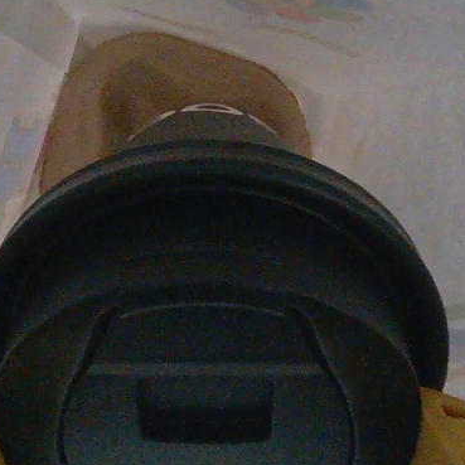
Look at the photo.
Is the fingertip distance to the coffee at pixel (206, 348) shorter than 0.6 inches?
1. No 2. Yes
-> 1. No
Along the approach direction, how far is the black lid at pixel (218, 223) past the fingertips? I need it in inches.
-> 0.2 inches
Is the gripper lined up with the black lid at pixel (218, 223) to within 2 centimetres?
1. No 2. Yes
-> 1. No
